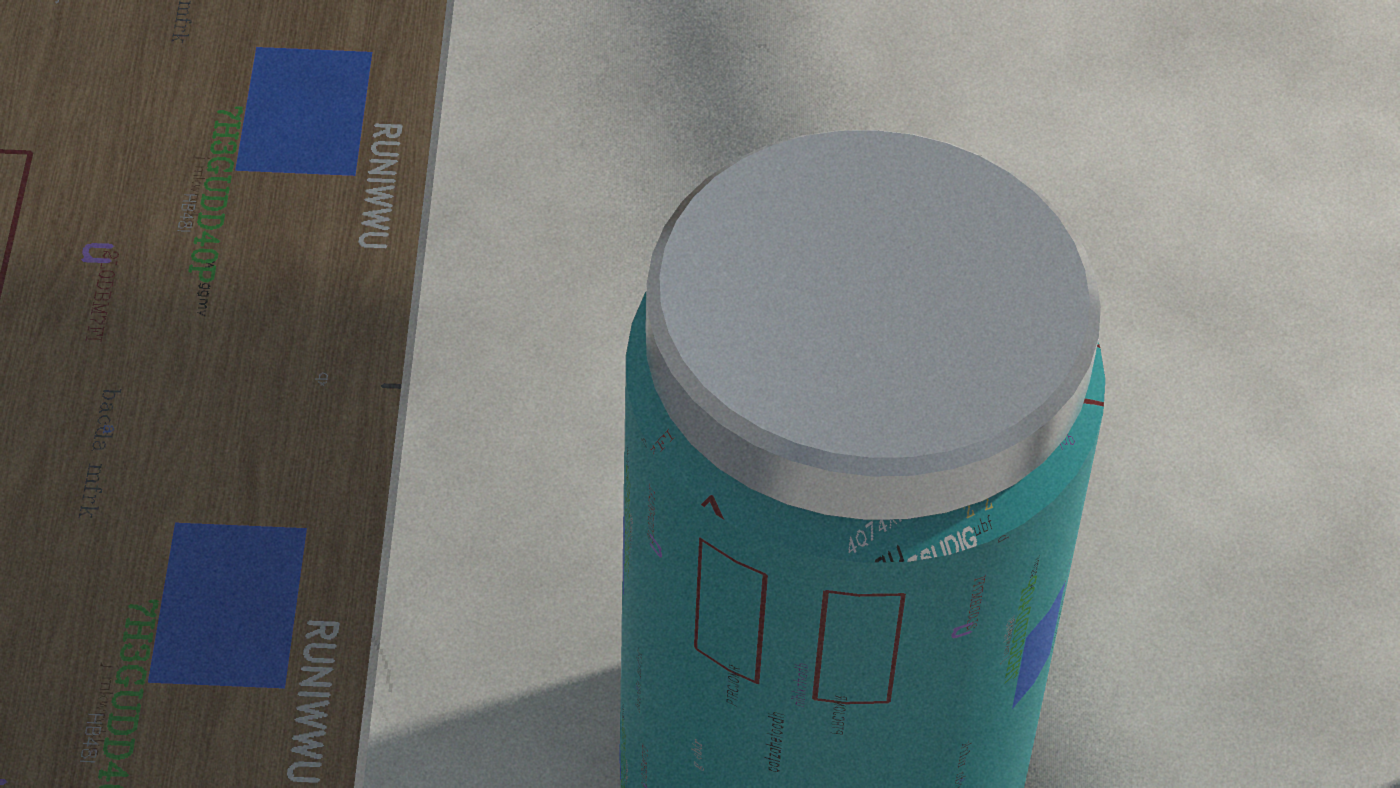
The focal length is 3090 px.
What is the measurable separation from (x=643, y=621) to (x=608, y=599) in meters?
0.099

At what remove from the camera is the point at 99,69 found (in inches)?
65.90

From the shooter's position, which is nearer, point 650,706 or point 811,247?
point 811,247

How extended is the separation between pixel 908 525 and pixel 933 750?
0.063 m

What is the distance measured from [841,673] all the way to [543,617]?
0.135 metres

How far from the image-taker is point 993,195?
0.499m

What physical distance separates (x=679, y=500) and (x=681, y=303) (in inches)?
1.24

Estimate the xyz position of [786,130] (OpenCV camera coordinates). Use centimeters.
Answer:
(2.0, -6.1, 71.1)

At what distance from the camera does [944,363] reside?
0.477 m

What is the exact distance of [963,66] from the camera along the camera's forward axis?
2.380ft

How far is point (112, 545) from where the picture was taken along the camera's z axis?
1.478m

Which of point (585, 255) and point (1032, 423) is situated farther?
point (585, 255)

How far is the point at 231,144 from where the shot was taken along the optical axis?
1.642 meters

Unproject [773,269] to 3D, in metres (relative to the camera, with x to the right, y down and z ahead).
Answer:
(0.012, -0.020, 0.488)

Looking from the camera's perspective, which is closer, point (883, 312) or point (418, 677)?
point (883, 312)

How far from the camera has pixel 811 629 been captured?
1.618 ft

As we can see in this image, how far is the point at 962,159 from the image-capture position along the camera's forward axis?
1.652 feet
